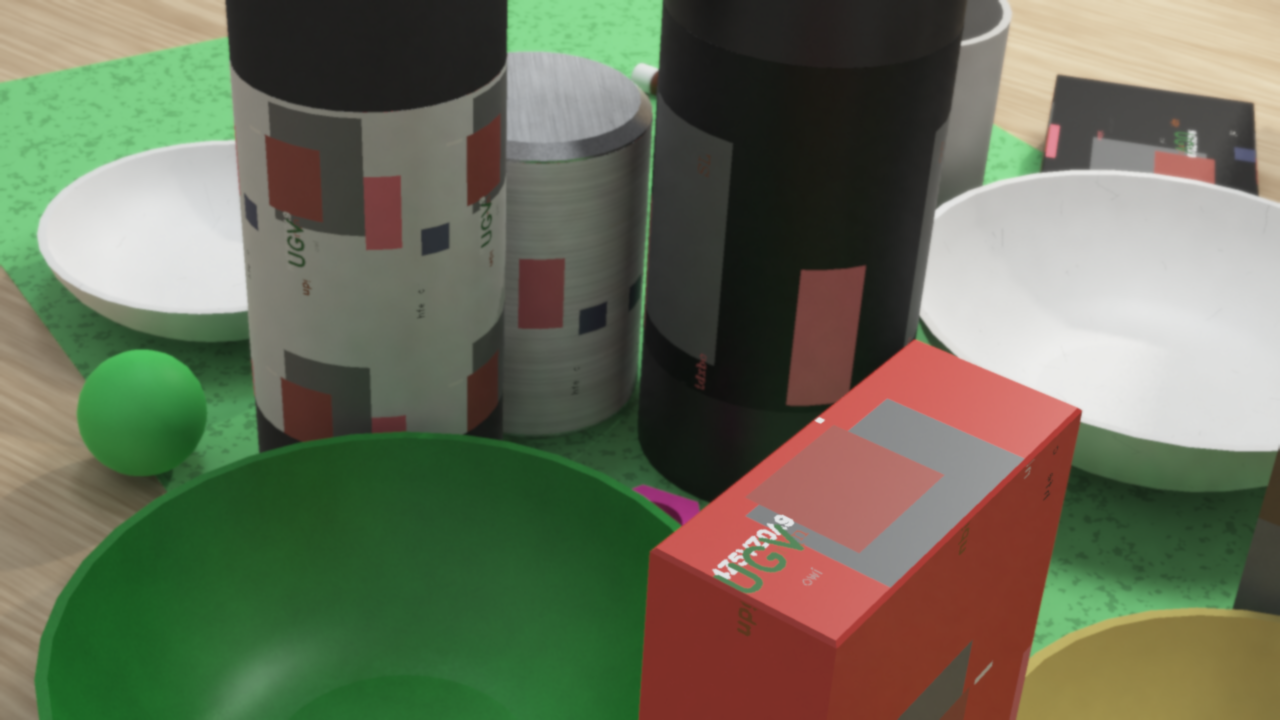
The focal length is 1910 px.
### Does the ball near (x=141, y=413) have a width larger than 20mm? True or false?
True.

